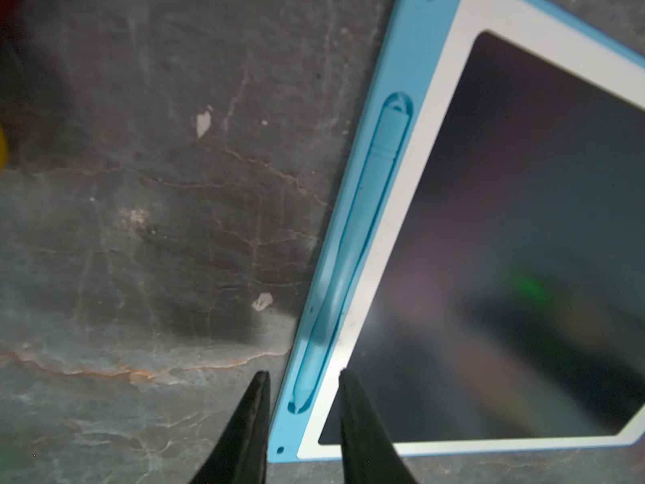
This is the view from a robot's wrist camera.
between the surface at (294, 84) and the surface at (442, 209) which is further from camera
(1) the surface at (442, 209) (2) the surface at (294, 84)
1
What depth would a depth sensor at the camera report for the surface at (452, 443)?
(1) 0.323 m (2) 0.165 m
2
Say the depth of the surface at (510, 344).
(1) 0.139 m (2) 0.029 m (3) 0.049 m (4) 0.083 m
1
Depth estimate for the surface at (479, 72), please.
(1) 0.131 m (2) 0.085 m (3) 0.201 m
2
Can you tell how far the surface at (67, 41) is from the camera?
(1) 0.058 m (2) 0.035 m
1
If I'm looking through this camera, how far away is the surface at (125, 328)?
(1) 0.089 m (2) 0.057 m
1
